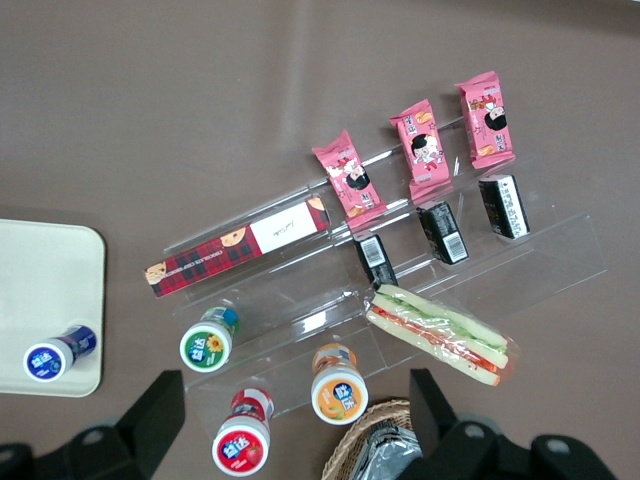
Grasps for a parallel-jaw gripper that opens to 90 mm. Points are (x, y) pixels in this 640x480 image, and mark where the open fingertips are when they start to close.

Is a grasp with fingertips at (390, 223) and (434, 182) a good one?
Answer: No

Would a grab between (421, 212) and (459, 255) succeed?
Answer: No

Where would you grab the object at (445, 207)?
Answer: [[406, 228], [472, 237]]

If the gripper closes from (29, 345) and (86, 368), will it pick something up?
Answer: Yes

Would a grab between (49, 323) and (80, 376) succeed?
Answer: Yes

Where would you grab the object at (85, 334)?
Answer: [[42, 332], [74, 375]]

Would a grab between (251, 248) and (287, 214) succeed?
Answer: No

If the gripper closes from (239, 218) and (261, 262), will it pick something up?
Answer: Yes

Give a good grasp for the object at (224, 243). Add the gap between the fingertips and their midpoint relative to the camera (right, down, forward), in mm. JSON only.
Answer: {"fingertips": [[231, 221], [251, 266]], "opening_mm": 64, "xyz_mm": [-108, 5, 506]}

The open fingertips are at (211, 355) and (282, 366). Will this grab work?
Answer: No

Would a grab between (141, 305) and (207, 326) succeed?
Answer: No

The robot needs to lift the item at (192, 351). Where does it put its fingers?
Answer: [[184, 321], [238, 357]]

